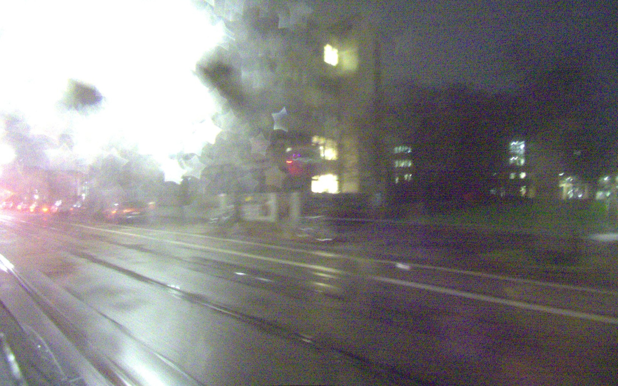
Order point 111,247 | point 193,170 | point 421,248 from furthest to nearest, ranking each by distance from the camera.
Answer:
point 193,170 > point 111,247 > point 421,248

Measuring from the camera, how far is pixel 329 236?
39.7 ft

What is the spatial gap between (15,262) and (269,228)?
7748 millimetres

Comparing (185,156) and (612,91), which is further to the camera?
(185,156)

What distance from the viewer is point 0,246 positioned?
1082 centimetres

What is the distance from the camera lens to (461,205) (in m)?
32.2

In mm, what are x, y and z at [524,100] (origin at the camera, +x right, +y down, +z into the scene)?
(4741, -1912, 6923)

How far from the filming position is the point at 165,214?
28042mm

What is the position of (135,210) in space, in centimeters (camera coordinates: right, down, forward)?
(-1121, 122, 2125)

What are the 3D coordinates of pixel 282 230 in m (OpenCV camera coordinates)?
(-0.86, 1.52, 12.90)

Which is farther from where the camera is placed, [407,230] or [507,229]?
[407,230]

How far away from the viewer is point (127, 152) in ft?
188

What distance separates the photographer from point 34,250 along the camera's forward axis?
1002 cm

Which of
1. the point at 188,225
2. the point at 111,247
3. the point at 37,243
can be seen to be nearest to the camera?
the point at 111,247

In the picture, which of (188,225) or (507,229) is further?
(188,225)

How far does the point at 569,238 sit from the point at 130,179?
2399 inches

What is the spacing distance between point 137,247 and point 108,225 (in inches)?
509

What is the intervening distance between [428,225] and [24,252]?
1488 cm

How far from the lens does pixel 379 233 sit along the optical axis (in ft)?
42.7

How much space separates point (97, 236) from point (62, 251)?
4.24 meters

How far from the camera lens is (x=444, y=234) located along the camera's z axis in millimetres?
11999

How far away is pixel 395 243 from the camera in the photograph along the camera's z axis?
10.2m

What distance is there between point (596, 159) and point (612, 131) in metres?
3.05
